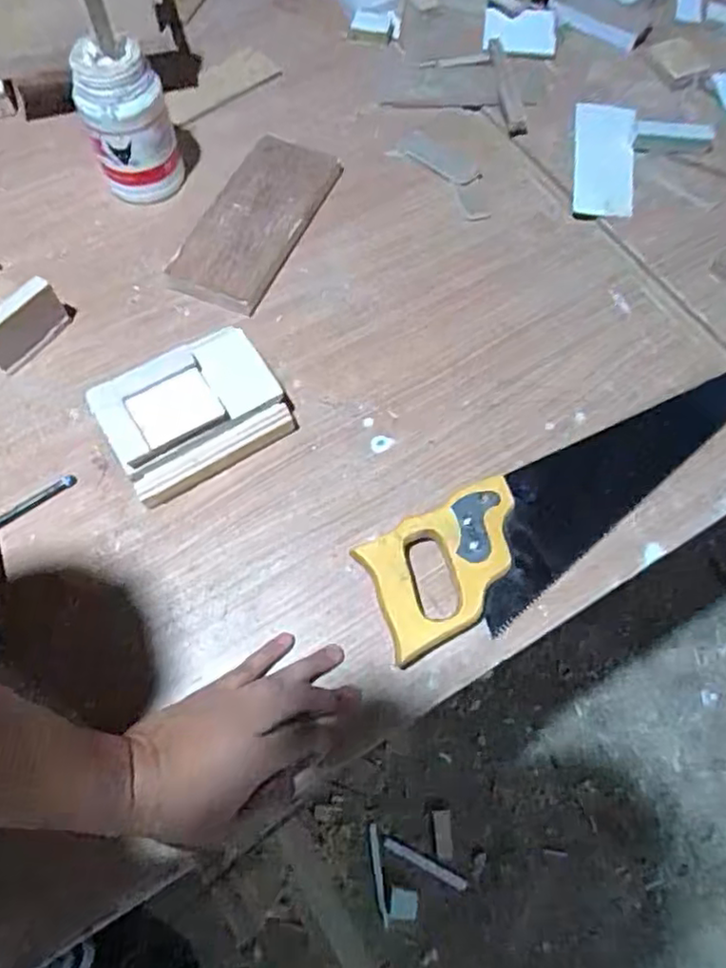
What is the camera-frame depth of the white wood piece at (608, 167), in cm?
73.0
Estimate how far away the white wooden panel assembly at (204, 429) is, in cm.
56.4
